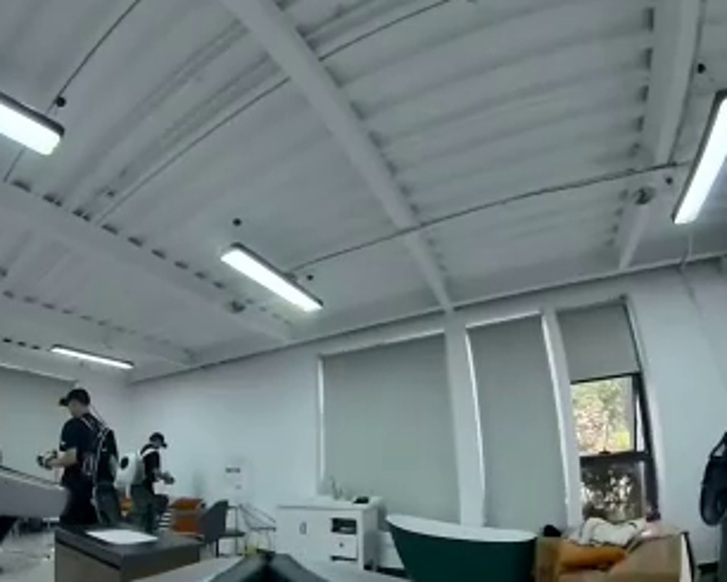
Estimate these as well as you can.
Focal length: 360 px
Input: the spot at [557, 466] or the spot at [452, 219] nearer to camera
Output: spot at [452, 219]
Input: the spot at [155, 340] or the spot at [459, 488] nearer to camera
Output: spot at [459, 488]
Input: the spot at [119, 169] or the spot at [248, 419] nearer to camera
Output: spot at [119, 169]
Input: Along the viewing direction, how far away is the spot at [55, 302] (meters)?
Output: 3.0
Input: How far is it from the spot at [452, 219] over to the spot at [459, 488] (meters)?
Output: 2.4
